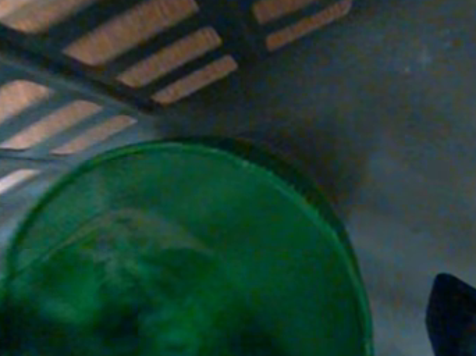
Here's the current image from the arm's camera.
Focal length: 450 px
Operator: Which direction, up or down in its own view, must the hand go to point right at the green round lid?
[A] down
[B] up
Robot: B
